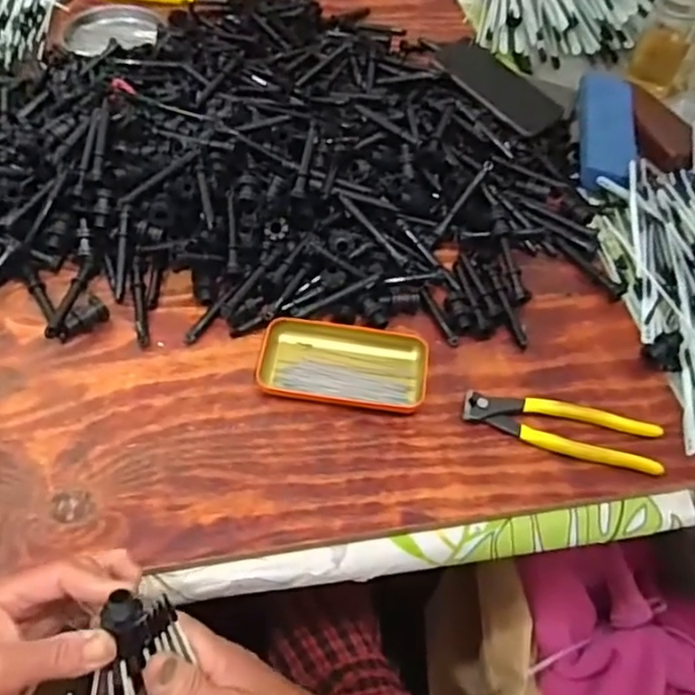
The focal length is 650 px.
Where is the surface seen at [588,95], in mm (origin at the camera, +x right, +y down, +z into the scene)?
(290, -303, 788)

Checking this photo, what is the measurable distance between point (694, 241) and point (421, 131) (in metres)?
0.30

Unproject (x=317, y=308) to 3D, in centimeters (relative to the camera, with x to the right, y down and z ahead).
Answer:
(-2.8, -3.6, 60.9)

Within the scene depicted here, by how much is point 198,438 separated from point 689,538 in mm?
864

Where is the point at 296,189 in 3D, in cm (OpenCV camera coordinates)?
(-5.0, -15.4, 64.1)

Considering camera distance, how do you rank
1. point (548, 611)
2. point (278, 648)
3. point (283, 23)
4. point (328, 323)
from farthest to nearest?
point (283, 23), point (548, 611), point (278, 648), point (328, 323)

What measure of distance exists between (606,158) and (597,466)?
0.38 metres

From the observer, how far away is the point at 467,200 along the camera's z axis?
2.241 ft

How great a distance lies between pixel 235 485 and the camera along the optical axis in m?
0.52

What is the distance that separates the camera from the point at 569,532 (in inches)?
21.23

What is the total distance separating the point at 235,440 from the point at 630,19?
838 millimetres

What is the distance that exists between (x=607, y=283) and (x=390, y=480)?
1.037ft

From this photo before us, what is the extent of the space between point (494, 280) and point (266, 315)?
229 mm

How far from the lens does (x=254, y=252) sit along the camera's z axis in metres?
0.64

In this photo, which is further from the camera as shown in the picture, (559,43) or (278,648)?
(559,43)

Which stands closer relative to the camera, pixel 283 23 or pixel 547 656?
pixel 547 656

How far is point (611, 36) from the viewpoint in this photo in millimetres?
947

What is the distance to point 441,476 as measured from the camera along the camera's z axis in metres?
0.54

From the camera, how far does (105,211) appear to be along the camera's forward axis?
639 millimetres

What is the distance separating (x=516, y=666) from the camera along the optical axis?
0.78 m

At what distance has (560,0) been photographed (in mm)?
981

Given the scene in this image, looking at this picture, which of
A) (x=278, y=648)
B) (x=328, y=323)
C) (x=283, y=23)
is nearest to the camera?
(x=328, y=323)

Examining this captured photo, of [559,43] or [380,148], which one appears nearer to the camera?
[380,148]
